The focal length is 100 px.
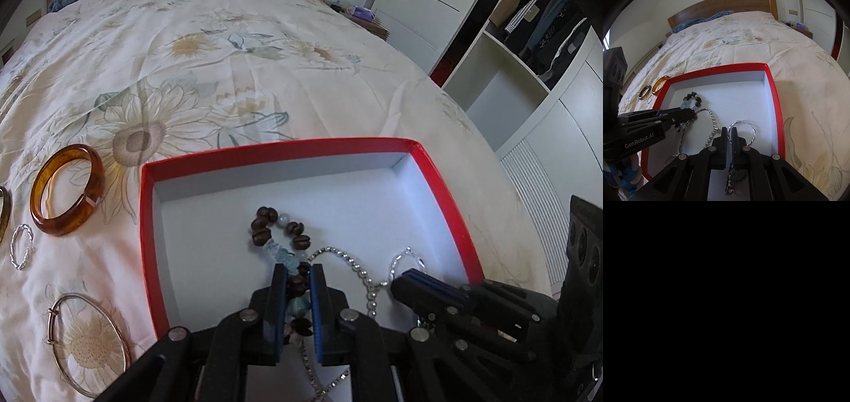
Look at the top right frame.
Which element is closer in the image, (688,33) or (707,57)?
(707,57)

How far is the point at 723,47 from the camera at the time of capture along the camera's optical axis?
27.5 centimetres

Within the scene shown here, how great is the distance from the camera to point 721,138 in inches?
3.75

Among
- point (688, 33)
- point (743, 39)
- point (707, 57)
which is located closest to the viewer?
point (707, 57)

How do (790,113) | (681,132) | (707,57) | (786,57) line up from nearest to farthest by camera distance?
(790,113), (681,132), (786,57), (707,57)

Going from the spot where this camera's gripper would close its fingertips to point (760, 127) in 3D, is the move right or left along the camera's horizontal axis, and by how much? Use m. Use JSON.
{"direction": "right", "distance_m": 0.043}

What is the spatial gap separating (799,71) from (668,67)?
1.418ft

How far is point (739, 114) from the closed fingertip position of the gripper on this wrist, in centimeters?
2.9

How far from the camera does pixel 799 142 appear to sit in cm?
9.2

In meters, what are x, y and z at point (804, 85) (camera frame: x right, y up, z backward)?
(0.134, 0.036, -0.126)

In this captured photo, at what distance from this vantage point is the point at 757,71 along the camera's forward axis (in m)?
0.14

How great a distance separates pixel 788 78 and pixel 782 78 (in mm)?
12

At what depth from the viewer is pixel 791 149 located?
0.303 ft

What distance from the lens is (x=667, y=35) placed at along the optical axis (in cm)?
128.5

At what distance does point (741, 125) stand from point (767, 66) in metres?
0.10

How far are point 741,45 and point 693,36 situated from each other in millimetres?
573

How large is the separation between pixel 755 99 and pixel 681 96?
0.488 feet

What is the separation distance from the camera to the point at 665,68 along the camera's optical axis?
329 millimetres

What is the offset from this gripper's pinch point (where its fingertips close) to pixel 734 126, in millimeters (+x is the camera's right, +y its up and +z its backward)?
(6, 7, -3)

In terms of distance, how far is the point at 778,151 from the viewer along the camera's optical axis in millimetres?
84

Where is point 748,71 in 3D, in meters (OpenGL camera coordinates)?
(0.032, 0.056, -0.148)

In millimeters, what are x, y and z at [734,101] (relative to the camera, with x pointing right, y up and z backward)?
(9, 6, -153)

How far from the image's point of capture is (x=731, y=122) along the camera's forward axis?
136 millimetres

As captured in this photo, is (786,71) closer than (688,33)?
Yes

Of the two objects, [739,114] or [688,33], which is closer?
[739,114]

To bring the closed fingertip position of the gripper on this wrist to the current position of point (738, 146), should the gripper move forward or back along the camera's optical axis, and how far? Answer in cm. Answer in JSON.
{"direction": "back", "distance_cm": 4.9}

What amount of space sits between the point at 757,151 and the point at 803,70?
0.18 metres
